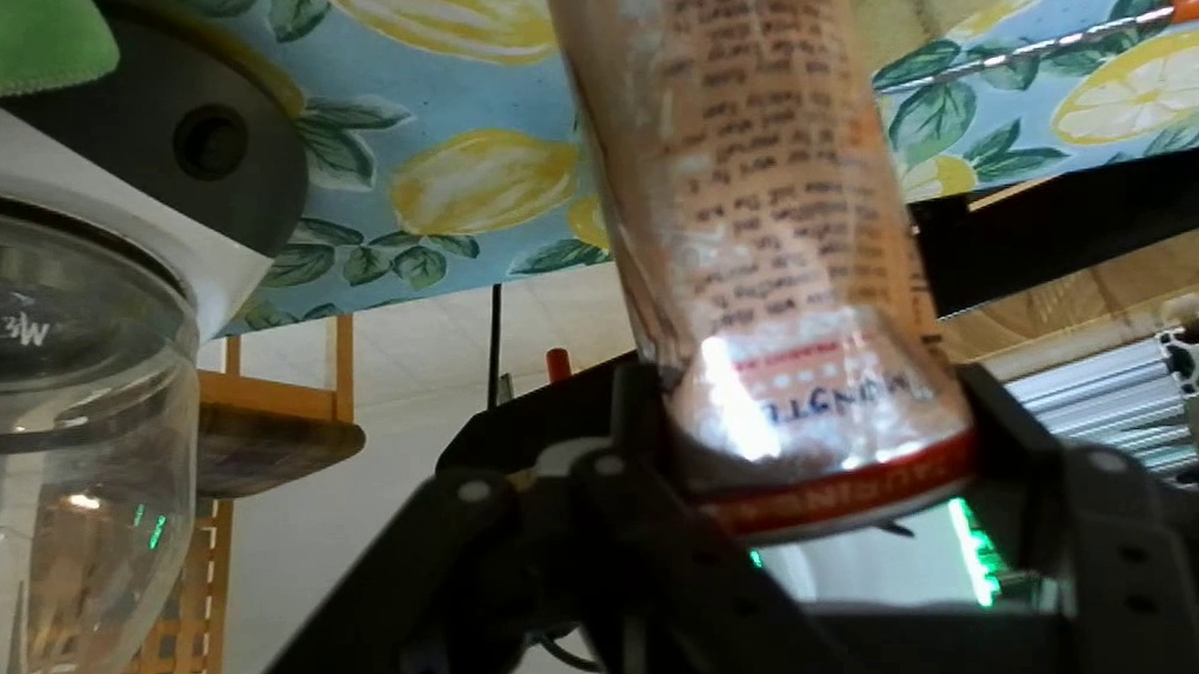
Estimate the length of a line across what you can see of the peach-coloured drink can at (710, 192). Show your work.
Physical size ≈ 5.1 cm
Endpoints: (607, 222), (885, 144)
Size in pixels = √((885 - 607)² + (222 - 144)²) = 289 px
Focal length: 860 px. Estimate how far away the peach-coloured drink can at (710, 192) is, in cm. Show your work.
Depth = focal length × physical size / size in pixels = 860 × 5.1 / 289 = 15.2 cm
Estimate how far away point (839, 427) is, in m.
0.13
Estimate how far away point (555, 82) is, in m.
0.31
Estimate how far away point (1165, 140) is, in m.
0.41
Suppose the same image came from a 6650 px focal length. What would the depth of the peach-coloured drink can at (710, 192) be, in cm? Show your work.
Depth = focal length × physical size / size in pixels = 6650 × 5.1 / 289 = 117.4 cm
